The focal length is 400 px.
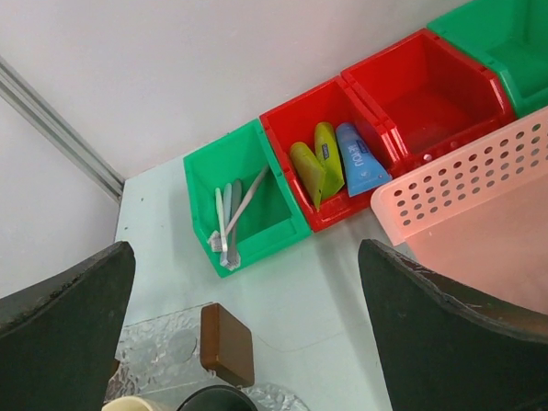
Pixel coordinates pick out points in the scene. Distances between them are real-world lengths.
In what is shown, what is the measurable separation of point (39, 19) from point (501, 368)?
2.199 ft

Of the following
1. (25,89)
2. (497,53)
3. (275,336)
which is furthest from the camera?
(25,89)

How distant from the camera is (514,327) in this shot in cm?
7.0

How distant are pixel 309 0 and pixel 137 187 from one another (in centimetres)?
42.6

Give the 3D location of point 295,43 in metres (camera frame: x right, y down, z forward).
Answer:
(0.033, -0.252, 0.615)

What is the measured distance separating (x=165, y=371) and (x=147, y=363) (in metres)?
0.031

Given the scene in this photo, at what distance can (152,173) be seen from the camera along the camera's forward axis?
0.719 metres

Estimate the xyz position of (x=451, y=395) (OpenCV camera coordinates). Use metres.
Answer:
(0.037, 0.039, 0.084)

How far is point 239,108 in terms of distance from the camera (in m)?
0.680

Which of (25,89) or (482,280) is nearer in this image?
(482,280)

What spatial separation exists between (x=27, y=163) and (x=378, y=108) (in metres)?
0.512

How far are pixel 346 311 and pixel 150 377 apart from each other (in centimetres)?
22.2

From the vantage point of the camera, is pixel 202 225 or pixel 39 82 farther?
pixel 39 82

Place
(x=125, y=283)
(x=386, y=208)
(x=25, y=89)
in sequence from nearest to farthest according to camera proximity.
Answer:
(x=125, y=283) < (x=386, y=208) < (x=25, y=89)

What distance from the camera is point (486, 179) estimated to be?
402 mm

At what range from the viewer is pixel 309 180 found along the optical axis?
1.513 feet

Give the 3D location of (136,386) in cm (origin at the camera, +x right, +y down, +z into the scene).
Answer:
(-15.2, 20.0, 42.8)

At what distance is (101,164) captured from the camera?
72.1 centimetres

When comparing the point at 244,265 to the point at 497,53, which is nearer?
the point at 244,265

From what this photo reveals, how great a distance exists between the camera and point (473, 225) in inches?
16.24

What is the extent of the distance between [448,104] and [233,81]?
12.79 inches

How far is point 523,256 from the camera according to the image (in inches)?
14.78

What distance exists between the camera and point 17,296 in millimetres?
88
